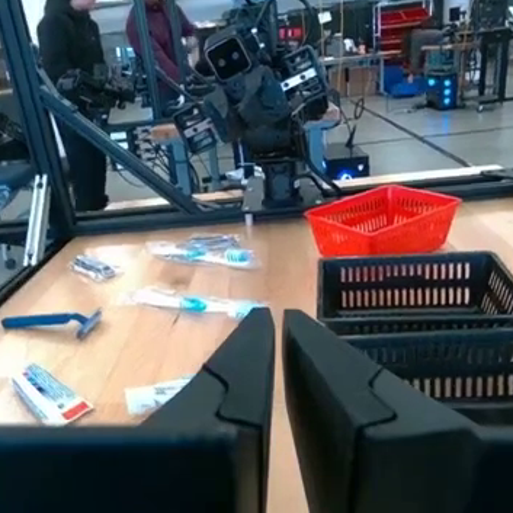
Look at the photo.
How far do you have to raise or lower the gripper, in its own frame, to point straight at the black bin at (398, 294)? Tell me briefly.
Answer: Move the gripper 13.9 cm down.
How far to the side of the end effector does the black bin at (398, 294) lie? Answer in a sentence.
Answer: With respect to the gripper tips, the lateral displacement of the black bin at (398, 294) is 14.1 cm right.
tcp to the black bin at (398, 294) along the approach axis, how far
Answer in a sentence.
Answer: The forward distance from the fingertips along the gripper's pointing direction to the black bin at (398, 294) is 30.3 cm.
